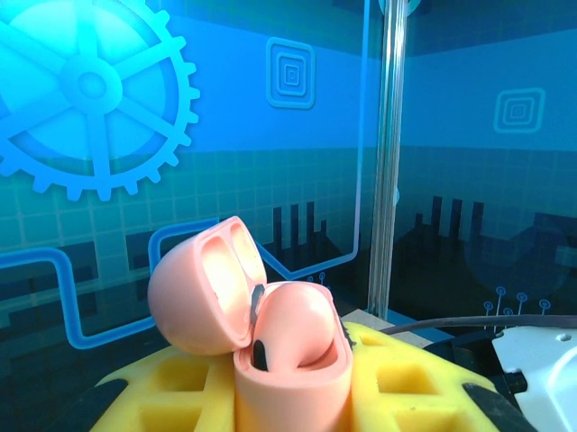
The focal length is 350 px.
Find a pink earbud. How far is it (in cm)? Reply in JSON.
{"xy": [302, 315], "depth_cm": 6.4}
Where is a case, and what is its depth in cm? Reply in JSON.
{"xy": [288, 378], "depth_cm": 5.6}
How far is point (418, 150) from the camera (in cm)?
77.7
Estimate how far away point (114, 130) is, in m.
0.460
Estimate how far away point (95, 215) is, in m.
0.461
